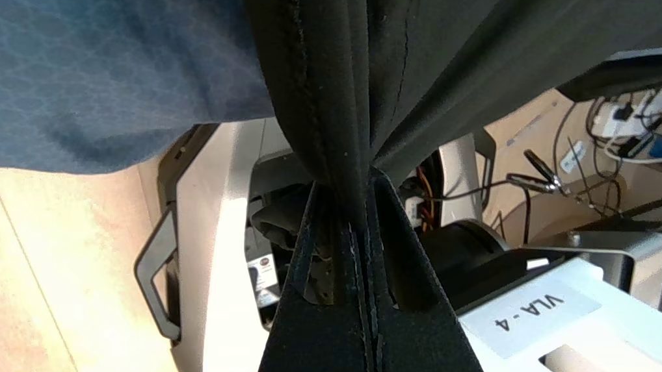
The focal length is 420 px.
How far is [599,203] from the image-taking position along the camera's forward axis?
4.547 ft

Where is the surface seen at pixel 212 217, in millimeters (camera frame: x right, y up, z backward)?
(-145, -38, -506)

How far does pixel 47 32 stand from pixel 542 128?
119.4 cm

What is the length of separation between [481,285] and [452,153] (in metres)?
0.31

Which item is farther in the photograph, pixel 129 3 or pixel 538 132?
pixel 538 132

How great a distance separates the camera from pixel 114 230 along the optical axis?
0.71 metres

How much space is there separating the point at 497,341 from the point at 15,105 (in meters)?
0.32

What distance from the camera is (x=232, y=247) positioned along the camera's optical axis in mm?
539

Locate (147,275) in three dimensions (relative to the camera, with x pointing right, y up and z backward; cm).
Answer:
(-23.5, -11.4, -52.5)

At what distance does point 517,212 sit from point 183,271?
0.97 metres

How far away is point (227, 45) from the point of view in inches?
4.82

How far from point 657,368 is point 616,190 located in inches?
52.32

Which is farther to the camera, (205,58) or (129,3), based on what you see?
(205,58)

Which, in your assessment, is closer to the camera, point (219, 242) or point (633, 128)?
point (219, 242)

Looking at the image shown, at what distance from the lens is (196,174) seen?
480 mm

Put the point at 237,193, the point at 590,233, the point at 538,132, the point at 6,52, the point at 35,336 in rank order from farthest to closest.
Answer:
1. the point at 538,132
2. the point at 35,336
3. the point at 237,193
4. the point at 590,233
5. the point at 6,52

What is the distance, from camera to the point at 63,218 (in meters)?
0.66

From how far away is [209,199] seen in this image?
49.6cm

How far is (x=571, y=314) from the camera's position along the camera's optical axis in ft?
1.07

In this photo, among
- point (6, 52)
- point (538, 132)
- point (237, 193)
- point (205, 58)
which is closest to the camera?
point (6, 52)

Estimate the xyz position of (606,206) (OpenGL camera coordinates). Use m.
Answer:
(0.896, -0.066, -1.412)

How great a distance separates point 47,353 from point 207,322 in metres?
0.42

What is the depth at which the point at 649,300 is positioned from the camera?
0.41 m
